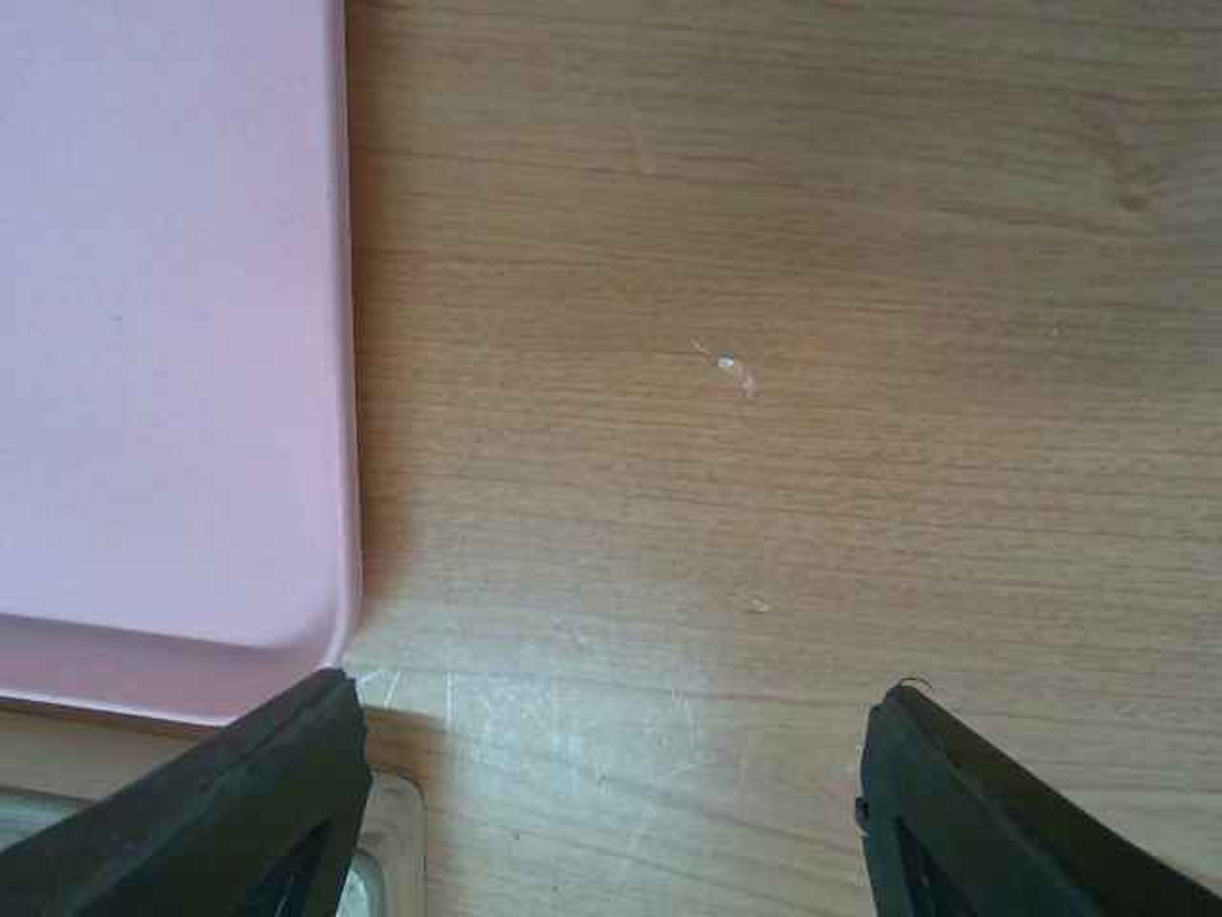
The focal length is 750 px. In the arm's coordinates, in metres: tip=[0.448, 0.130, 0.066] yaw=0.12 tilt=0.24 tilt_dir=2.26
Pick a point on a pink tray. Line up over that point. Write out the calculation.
Pink tray: at (180, 568)
Going straight down, the gripper lands at: (657, 564)
Gap right in the image ≈ -0.102 m
Gap up in the image ≈ -0.007 m
Image right, in the arm's axes = (cos(yaw), sin(yaw)) = (cos(0.12), sin(0.12)) = (0.993, 0.120)
Image up, in the arm's axes = (-sin(yaw), cos(yaw)) = (-0.120, 0.993)
Move = gap right × image right + gap up × image up = -0.102 × (0.993, 0.120) + (-0.007) × (-0.120, 0.993) = (-0.100, -0.019) m
New position = tip + move = (0.448, 0.130) + (-0.100, -0.019) = (0.348, 0.111) m
Length of the move = √((-0.100)² + (-0.019)²) = 0.102 m
Lined up to begin with (within 0.02 m)? 0.102 ≥ 0.02, so no
